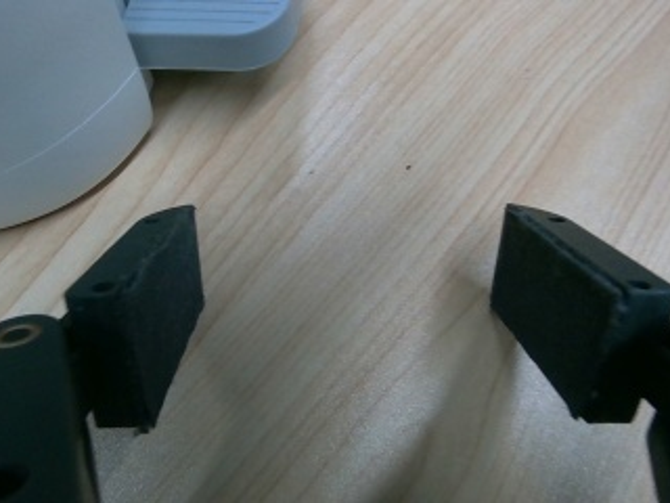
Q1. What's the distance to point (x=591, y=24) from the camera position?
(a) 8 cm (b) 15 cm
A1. (b) 15 cm

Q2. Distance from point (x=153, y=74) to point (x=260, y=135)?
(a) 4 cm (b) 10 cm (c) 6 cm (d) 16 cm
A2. (a) 4 cm

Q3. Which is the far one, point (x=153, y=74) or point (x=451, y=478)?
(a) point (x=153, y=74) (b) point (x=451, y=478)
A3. (a) point (x=153, y=74)

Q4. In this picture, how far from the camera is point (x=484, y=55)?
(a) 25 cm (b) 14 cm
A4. (b) 14 cm

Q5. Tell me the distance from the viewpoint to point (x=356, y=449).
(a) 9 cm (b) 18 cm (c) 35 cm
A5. (a) 9 cm

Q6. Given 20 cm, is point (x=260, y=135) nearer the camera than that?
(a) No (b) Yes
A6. (b) Yes

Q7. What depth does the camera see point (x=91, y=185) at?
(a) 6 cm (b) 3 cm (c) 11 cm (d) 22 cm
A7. (c) 11 cm

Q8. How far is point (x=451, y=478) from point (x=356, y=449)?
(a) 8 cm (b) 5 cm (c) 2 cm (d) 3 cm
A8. (c) 2 cm

